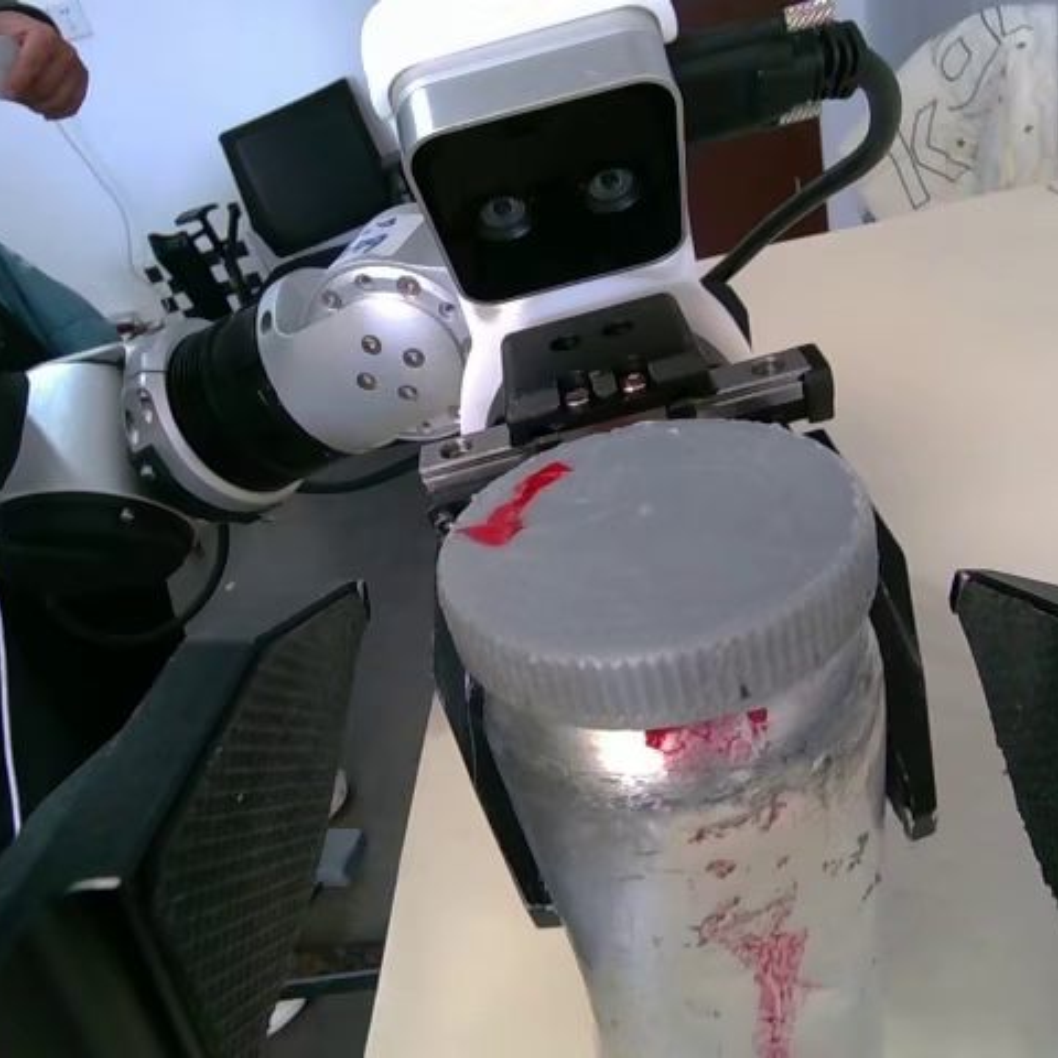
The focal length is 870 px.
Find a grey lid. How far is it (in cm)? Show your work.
Position in the image: (686, 567)
Opposite edges: (442, 598), (876, 550)
Apparent size = √((876 - 442)² + (598 - 550)²) = 437 px
Real size ≈ 4.3 cm
Depth = focal length × real size / apparent size = 870 × 4.3 / 437 = 8.6 cm
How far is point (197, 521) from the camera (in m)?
0.291
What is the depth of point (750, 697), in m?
0.077
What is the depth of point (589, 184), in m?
0.143
